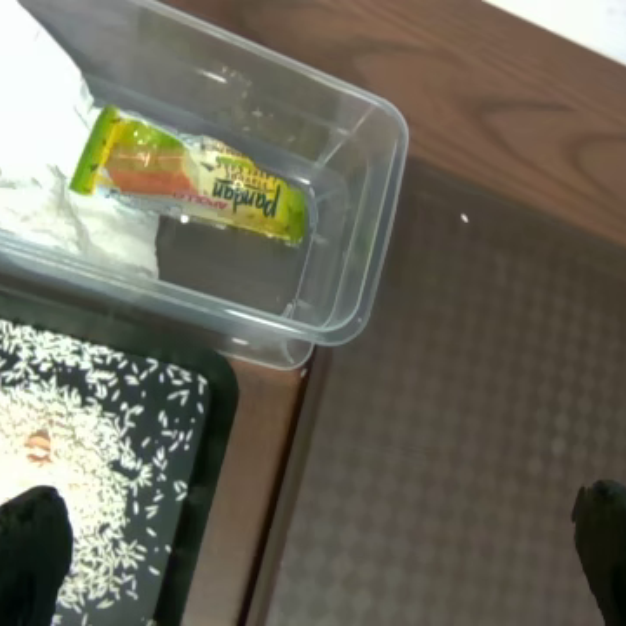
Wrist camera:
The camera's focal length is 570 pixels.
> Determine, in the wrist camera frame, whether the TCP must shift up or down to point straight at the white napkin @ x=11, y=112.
up
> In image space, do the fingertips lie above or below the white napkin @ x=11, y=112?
Below.
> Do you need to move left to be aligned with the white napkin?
Yes.
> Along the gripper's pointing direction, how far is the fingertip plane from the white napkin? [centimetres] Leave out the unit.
24.5
